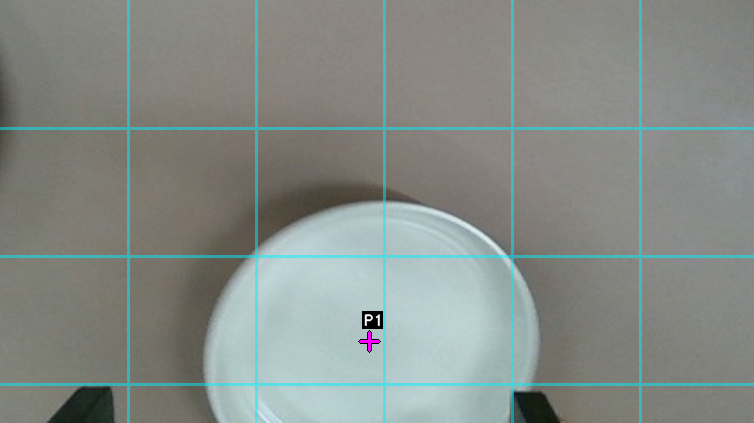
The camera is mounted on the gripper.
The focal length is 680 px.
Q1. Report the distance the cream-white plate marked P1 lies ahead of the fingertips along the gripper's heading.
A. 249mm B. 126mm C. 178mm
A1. A

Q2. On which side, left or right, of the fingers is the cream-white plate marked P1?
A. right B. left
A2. A

